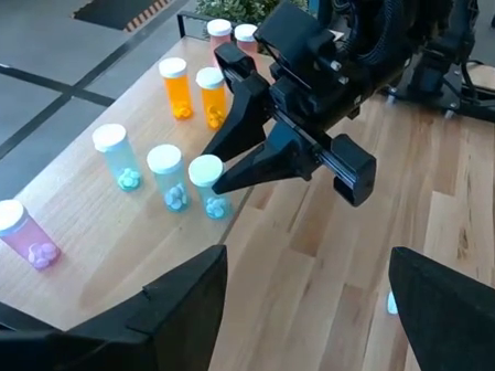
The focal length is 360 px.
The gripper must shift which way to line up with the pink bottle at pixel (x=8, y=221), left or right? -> left
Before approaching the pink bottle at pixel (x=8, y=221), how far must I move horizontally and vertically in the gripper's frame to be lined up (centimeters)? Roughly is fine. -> left by 20, then down by 4
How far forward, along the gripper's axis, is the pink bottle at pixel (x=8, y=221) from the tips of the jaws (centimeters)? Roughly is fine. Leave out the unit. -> 12
